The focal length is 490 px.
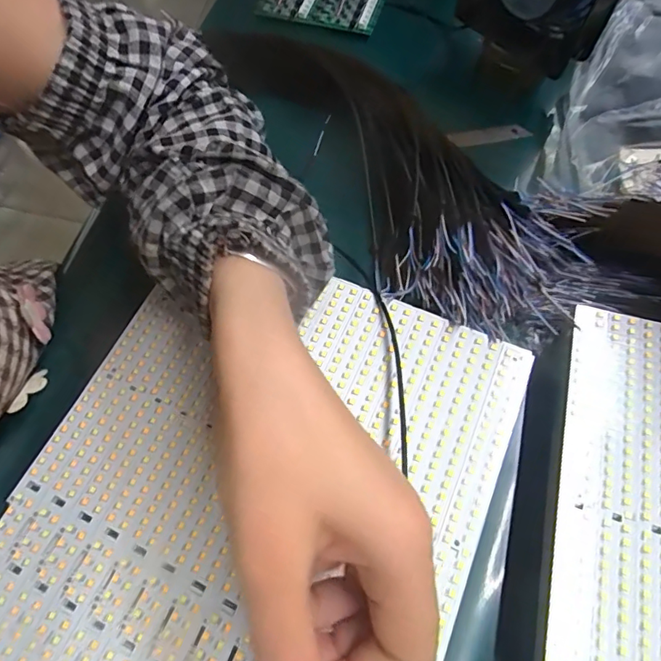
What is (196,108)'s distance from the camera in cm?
27.0

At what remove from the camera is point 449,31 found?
0.470 metres

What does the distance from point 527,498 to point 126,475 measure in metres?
0.231

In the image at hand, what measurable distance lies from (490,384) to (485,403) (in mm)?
12

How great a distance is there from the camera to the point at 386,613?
16.6cm

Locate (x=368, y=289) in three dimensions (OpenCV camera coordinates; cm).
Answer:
(2.3, -2.7, 31.5)

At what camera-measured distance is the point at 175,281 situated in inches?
9.61

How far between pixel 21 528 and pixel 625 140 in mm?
479

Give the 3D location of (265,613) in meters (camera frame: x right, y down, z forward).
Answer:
(-0.021, 0.087, 0.157)

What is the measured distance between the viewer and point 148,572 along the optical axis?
0.252 meters

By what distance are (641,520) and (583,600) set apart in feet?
0.167

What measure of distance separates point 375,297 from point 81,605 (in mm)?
229

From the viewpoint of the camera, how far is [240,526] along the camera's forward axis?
161 millimetres

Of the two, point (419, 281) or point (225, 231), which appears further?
point (419, 281)

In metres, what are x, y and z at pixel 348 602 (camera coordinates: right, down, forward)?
(0.006, 0.105, 0.198)

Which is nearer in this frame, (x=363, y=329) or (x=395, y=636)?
(x=395, y=636)

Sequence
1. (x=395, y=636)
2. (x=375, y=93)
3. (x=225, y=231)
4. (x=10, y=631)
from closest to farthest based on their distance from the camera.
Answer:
(x=395, y=636), (x=225, y=231), (x=10, y=631), (x=375, y=93)

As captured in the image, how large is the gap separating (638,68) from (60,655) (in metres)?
0.550

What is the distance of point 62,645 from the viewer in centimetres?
23.9

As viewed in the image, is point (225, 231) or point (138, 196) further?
point (138, 196)

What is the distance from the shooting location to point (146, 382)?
0.293 meters

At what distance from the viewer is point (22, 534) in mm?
259

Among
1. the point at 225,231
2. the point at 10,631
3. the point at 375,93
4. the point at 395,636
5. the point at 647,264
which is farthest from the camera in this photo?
the point at 375,93
